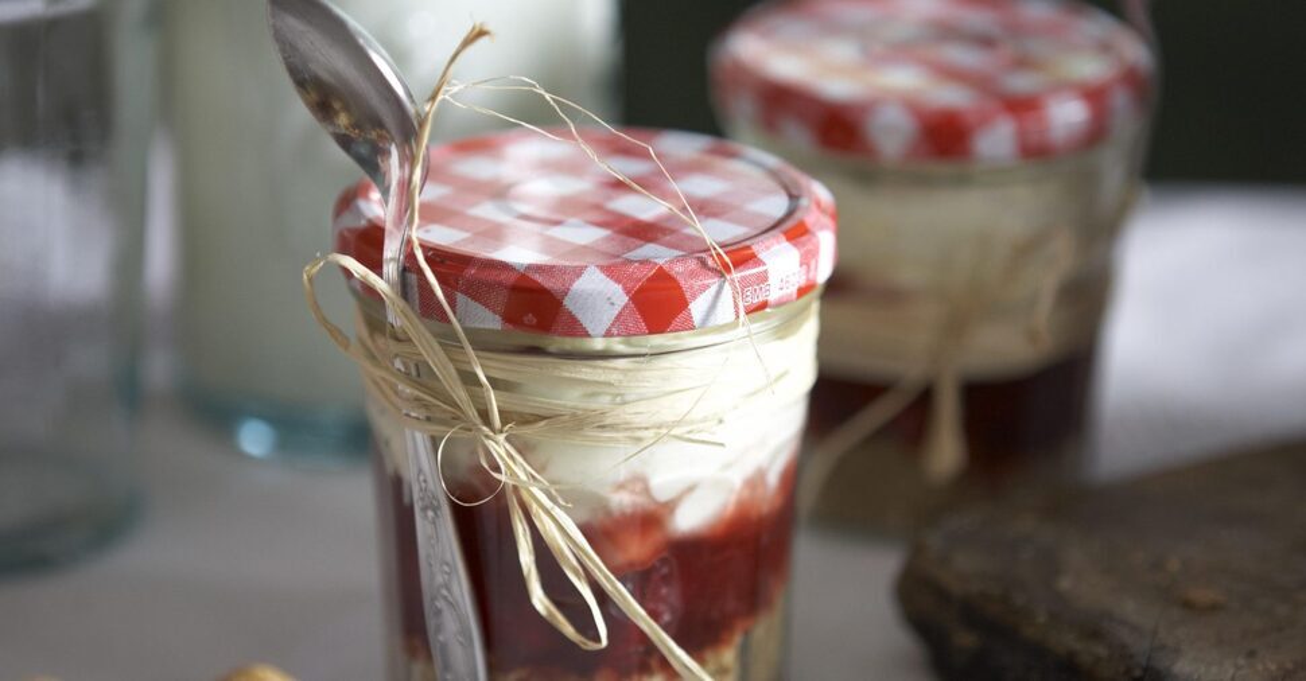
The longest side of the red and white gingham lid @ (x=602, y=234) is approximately 8.2 centimeters.
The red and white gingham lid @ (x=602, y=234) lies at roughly 37.7 centimeters from the camera.
